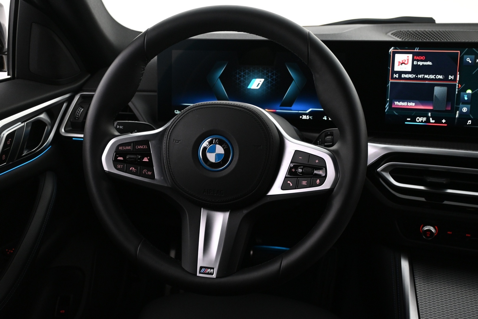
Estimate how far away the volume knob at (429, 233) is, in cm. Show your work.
Edge pixels: (420, 231), (437, 231)
Actual size: about 2.5 cm
Size in pixels = 437 - 420 = 17 px
Focal length: about 560 px
Depth = focal length * actual size / size in pixels = 560 * 2.5 / 17 = 82.4 cm
